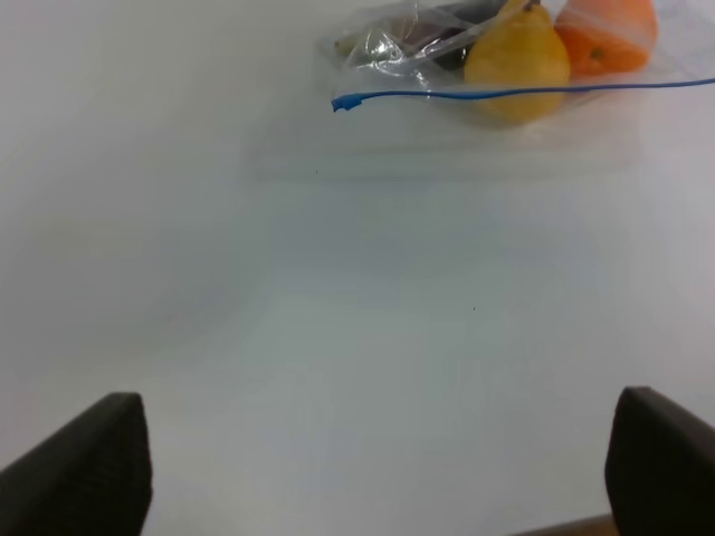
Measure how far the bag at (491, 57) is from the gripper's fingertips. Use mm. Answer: Approximately 428 mm
